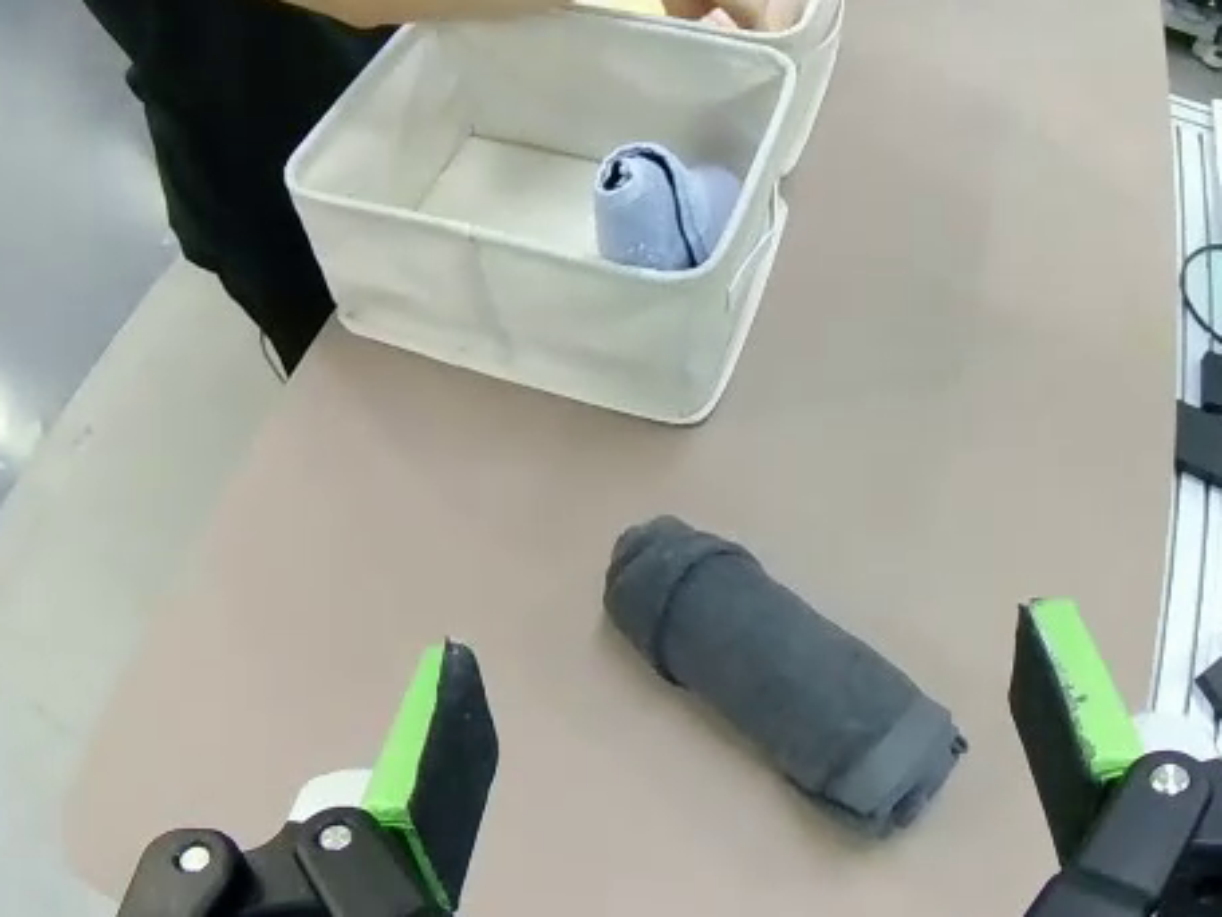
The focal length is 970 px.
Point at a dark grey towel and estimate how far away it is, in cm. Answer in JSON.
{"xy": [807, 693], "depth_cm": 44.7}
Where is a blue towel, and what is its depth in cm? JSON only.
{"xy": [660, 210], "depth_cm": 54.7}
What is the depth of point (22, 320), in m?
1.84
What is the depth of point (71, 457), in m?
1.62
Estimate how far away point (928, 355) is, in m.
0.64
